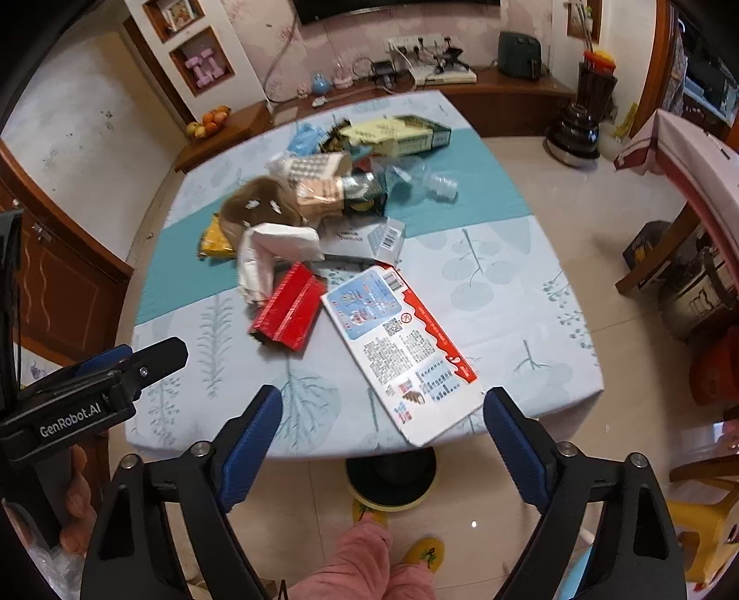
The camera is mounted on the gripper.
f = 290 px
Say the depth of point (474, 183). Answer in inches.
14.2 in
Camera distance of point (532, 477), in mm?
66 mm
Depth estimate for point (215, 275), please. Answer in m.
0.372 m
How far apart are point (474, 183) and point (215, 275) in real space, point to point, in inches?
15.9 in
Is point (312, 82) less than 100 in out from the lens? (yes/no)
Yes
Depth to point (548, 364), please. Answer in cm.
25.2 cm
